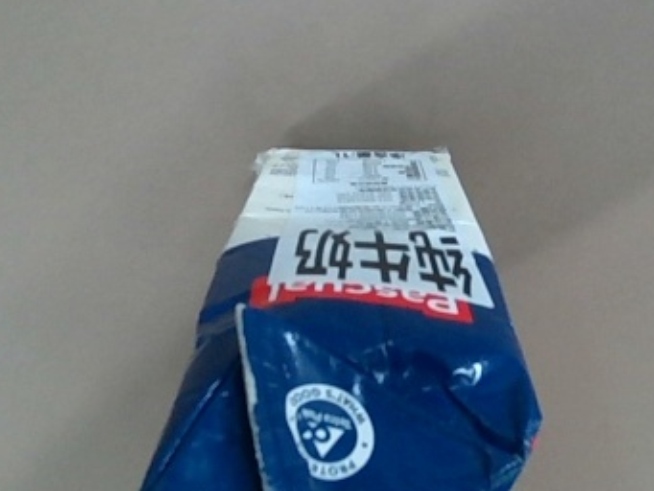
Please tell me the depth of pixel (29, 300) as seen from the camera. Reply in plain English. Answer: 332 mm or so.
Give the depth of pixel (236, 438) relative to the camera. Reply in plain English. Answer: Roughly 122 mm from the viewpoint.
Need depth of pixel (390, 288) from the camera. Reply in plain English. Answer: 155 mm or so.
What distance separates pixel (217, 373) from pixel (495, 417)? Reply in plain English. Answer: About 49 mm.
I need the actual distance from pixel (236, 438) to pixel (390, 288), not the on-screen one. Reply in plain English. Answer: About 49 mm, straight-line.
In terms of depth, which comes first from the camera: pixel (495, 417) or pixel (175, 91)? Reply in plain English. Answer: Pixel (495, 417), by the look of it.
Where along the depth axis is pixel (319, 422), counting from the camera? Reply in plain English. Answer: Somewhere near 122 mm.
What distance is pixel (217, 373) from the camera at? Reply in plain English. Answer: Roughly 128 mm.
